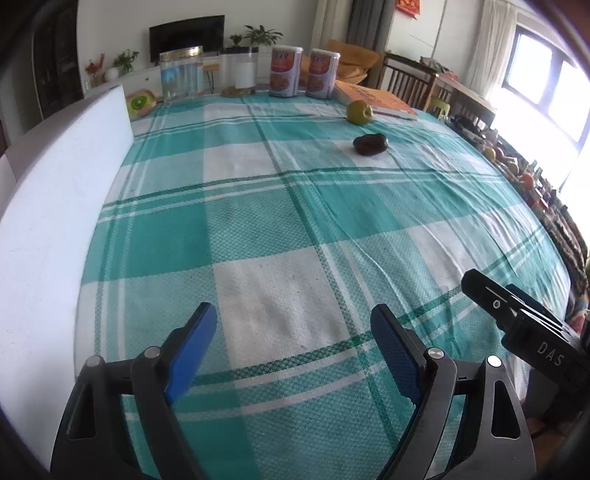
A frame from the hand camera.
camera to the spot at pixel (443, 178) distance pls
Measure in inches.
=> 11.4 inches.
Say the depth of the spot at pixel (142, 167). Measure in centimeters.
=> 22.3 centimeters.
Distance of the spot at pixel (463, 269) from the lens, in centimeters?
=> 18.3 centimeters.
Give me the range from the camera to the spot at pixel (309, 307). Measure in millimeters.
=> 146 millimeters.
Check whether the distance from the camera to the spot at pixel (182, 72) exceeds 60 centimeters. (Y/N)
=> N.
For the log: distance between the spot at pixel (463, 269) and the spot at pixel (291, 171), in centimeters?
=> 21.0 centimeters.
